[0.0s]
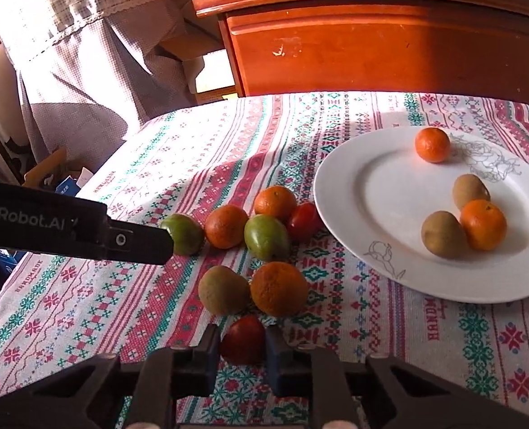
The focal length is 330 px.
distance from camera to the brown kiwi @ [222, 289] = 17.6 cm
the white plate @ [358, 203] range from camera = 23.4 cm
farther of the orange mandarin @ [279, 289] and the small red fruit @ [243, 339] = The orange mandarin
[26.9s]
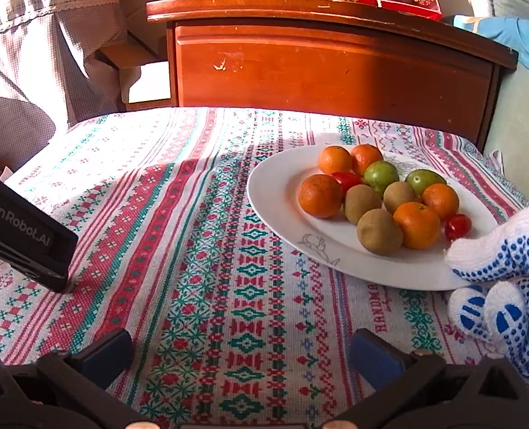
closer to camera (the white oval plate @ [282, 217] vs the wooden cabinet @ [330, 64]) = The white oval plate
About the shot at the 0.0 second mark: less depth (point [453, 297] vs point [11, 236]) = Point [11, 236]
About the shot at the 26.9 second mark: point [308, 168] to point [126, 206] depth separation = 4.2 cm
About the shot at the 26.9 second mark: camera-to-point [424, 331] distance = 15.8 cm
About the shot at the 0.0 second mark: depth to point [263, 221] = 21.0 cm
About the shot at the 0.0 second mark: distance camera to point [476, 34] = 29.9 cm
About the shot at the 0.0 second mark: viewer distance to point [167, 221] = 22.8 cm
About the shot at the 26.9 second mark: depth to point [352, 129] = 40.7 cm
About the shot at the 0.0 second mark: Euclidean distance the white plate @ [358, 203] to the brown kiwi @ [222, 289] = 11.7 cm
